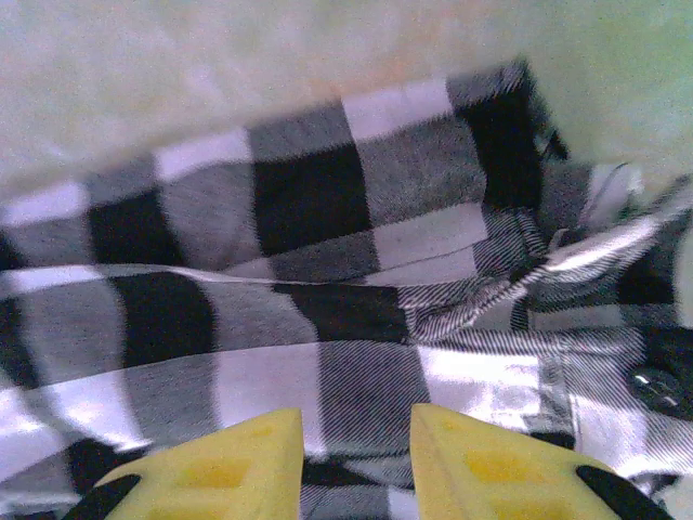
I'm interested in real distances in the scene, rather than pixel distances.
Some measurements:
distance between pixel <539, 482> and pixel <615, 55> = 12.8 cm
pixel <539, 482> distance to camera = 6.1 cm
camera range to pixel <22, 308> = 16.2 cm
sensor-to-pixel <283, 427> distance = 7.9 cm
Euclidean pixel <283, 427>–pixel <187, 151> = 11.7 cm
pixel <245, 485> distance to camera = 6.1 cm
measured depth of pixel <360, 269> = 14.5 cm
